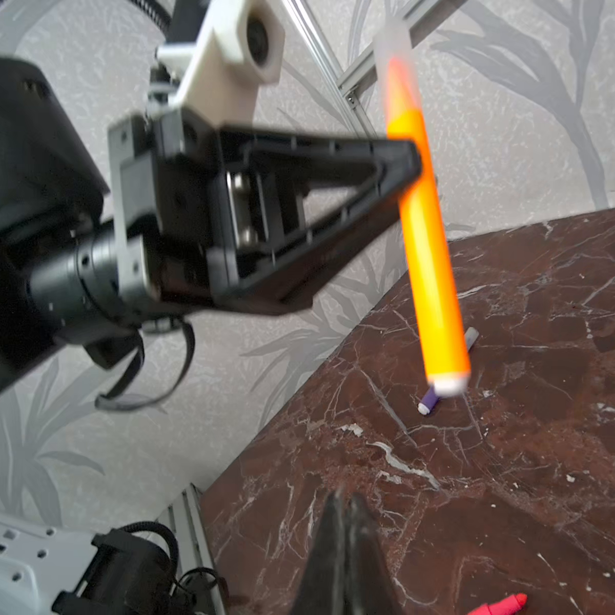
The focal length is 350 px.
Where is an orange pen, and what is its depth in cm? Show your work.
Position in the image: (426, 244)
Edges: (400, 212), (439, 205)
Apparent size = sqrt((439 - 400)^2 + (212 - 205)^2) = 40 px
Actual size: about 1.5 cm
Depth = focal length * actual size / apparent size = 350 * 1.5 / 40 = 13.1 cm
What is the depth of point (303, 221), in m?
0.160
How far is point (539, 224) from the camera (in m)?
0.611
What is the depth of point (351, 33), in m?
0.684
